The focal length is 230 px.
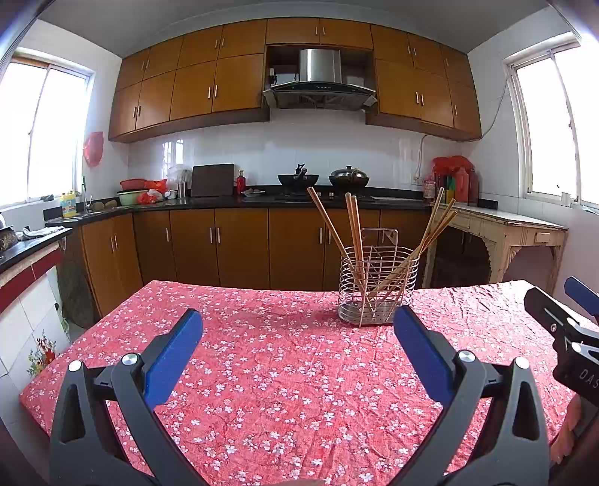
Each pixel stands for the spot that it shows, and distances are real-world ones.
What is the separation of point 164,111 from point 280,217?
1412 millimetres

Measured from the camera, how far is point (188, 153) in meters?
1.948

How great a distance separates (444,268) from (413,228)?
0.382 m

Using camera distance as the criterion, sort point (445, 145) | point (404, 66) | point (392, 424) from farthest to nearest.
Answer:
point (445, 145), point (404, 66), point (392, 424)

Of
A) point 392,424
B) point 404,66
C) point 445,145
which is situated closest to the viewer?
point 392,424

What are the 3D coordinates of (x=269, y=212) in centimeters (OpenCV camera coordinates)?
(-19.3, -20.0, 150.2)

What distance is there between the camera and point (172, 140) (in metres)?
1.914

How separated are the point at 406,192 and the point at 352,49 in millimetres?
1417

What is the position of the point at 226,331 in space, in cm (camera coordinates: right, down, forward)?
(-12.7, 15.6, 37.2)

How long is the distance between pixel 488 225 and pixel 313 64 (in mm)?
1690

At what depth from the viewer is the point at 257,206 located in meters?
1.492

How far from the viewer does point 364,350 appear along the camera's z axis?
1.076ft

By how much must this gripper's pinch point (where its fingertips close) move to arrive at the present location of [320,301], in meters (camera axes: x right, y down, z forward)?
(0.047, 0.092, 0.358)

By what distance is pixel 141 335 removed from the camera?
0.319 meters

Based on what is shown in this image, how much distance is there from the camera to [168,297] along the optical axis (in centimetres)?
46.3

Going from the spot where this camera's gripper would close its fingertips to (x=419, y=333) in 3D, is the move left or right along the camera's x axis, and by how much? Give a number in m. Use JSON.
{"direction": "right", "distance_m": 0.052}

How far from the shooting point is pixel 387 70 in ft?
4.591

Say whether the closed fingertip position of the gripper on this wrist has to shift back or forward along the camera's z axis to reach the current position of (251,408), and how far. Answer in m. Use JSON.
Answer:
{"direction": "forward", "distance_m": 0.086}

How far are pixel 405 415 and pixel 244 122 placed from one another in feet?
7.166

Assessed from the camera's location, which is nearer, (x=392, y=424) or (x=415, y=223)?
(x=392, y=424)

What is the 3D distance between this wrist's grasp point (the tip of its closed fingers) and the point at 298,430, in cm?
17.9

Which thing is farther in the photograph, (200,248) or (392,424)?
(200,248)

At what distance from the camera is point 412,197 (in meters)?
2.004

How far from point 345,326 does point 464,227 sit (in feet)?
3.582

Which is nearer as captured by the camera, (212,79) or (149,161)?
(212,79)

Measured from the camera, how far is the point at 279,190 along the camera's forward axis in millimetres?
1984

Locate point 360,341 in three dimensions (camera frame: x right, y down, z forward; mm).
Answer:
(103, 166, 351)
